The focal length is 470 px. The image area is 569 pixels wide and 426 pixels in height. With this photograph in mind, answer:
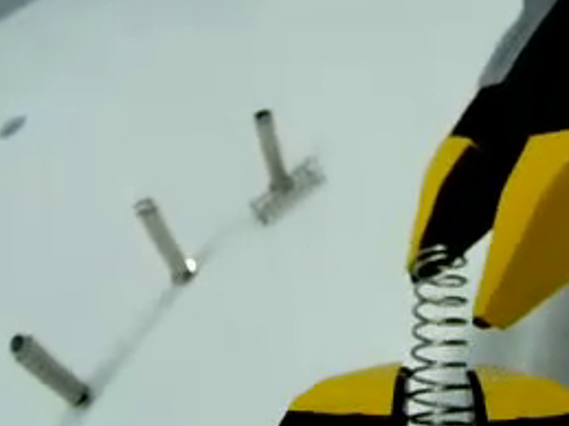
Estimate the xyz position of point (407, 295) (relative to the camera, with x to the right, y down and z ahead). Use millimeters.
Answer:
(63, 44, 237)

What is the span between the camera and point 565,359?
0.616ft

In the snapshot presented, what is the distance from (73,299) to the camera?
28.2 cm

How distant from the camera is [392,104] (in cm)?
35.4

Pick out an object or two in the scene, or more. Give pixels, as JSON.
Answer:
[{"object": "thin coiled wire spring", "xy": [436, 326]}]

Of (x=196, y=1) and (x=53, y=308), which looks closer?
(x=53, y=308)

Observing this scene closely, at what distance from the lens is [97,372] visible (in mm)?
242

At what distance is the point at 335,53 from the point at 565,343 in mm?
335

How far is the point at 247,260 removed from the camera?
0.910 ft

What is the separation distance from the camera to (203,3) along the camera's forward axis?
604 millimetres

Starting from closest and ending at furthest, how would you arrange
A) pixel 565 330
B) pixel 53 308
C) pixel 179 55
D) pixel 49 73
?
pixel 565 330
pixel 53 308
pixel 179 55
pixel 49 73

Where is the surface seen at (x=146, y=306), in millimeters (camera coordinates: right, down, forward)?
(-85, 56, 268)

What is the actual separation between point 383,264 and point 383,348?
2.02 inches

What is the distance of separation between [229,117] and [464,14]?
0.939ft

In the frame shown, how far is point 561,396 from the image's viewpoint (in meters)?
0.079

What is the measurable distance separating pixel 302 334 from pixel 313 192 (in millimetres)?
104

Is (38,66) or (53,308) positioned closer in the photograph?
(53,308)

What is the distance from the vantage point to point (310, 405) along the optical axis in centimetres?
8.9
